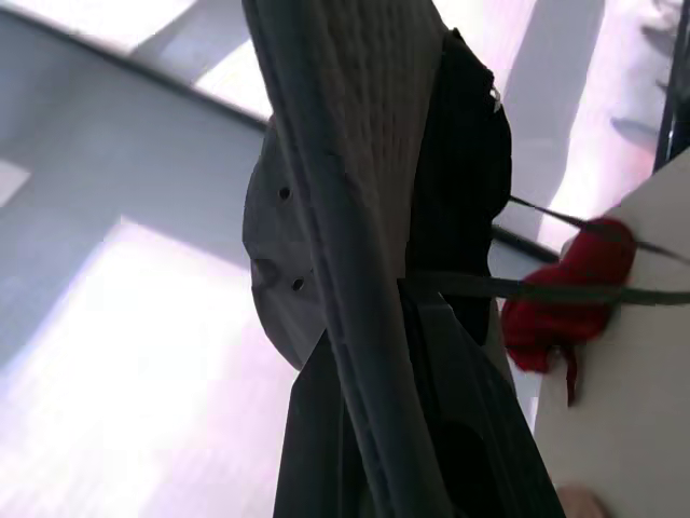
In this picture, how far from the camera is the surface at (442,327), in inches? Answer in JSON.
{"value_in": 2.9}
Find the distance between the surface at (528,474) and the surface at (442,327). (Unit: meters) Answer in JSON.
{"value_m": 0.025}
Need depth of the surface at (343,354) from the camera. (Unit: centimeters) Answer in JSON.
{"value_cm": 6.3}
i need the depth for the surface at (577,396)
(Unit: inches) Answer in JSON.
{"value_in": 20.5}
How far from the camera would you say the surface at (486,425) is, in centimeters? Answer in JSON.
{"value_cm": 6.2}
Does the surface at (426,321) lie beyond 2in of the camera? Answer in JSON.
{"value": true}
